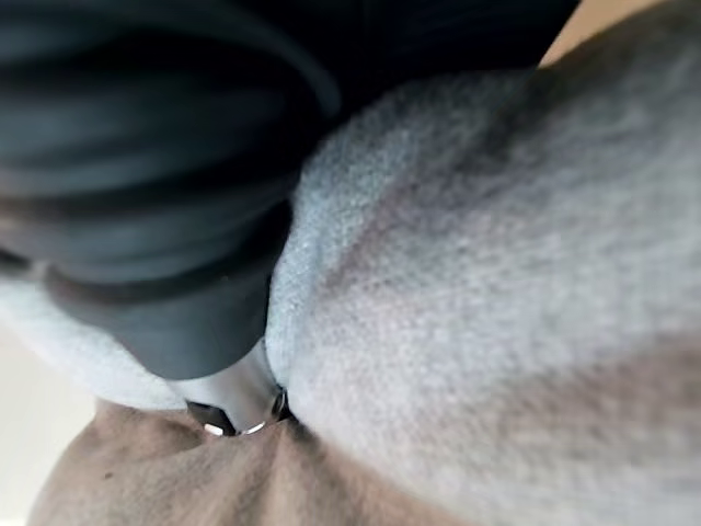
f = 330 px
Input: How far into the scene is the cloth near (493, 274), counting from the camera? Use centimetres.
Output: About 5 cm.
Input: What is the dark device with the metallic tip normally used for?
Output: Grasping and moving objects
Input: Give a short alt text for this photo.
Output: Dark gripper pressed into bunched grey and brownish fabric
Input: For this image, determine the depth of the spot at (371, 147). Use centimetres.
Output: About 7 cm.
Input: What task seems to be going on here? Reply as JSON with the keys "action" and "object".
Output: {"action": "gripping or handling", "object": "soft fabric"}
